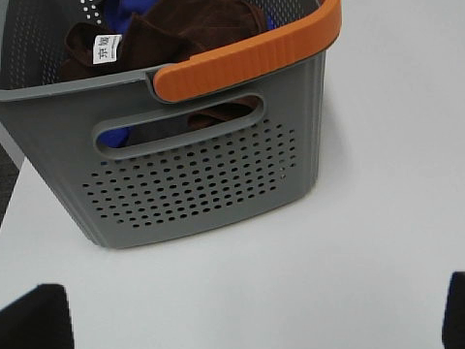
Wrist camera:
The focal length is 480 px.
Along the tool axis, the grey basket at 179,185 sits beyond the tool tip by 25.5 centimetres.
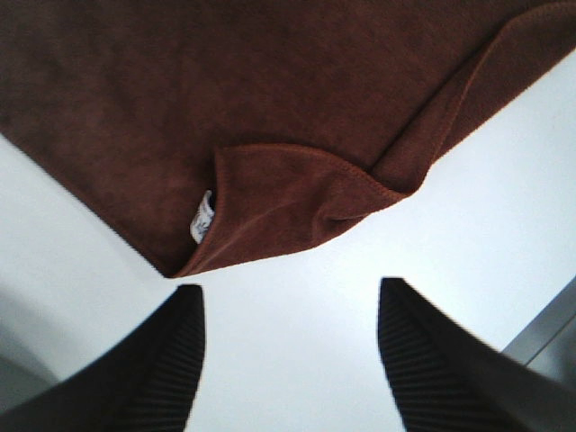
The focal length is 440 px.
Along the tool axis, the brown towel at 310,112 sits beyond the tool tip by 16.8 centimetres.
